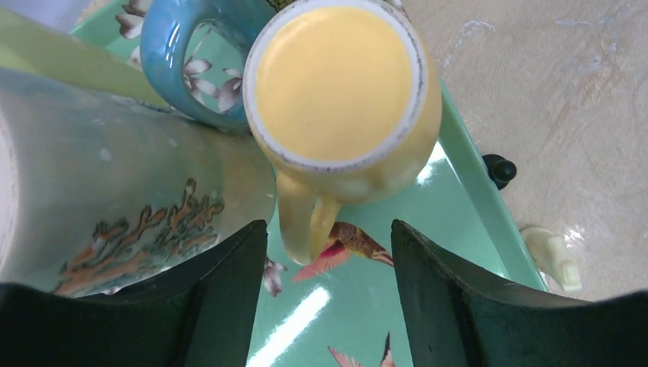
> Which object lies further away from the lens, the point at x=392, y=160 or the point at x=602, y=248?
point at x=602, y=248
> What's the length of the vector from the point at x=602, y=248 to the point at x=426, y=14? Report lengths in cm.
16.5
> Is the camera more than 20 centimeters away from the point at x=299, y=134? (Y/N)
N
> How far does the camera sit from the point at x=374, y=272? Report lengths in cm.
20.0
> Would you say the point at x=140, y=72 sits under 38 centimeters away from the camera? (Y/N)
Y
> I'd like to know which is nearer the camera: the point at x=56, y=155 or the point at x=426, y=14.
point at x=56, y=155
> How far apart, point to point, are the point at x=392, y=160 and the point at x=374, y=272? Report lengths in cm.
11.4
